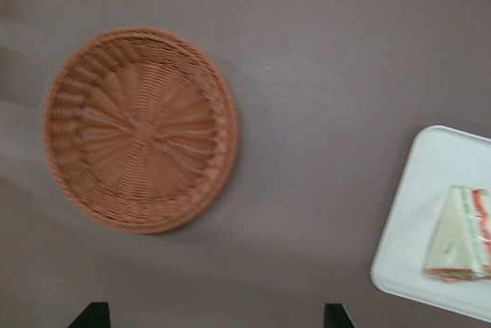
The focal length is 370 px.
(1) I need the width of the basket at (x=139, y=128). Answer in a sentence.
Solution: The basket at (x=139, y=128) is approximately 0.293 m in width.
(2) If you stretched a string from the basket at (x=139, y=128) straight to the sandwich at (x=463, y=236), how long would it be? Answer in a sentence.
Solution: The sandwich at (x=463, y=236) lies at a distance from the basket at (x=139, y=128) of about 0.491 m.
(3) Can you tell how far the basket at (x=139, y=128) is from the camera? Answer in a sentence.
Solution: Looking through the camera, the basket at (x=139, y=128) is about 0.567 m away.
